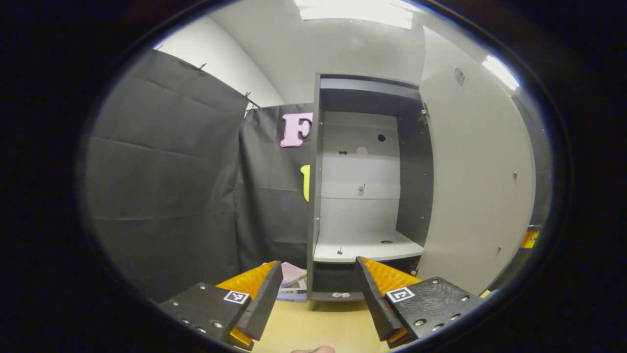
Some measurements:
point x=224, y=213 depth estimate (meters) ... 0.926
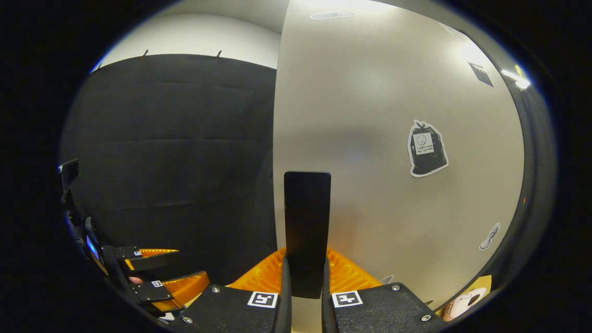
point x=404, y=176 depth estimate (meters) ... 0.123
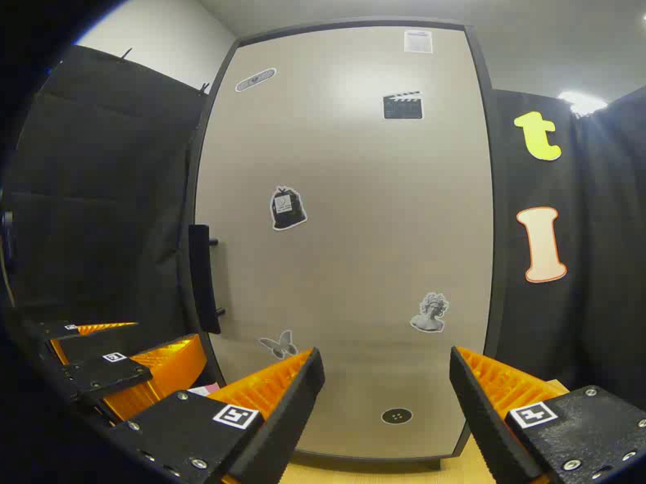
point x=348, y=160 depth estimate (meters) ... 0.268
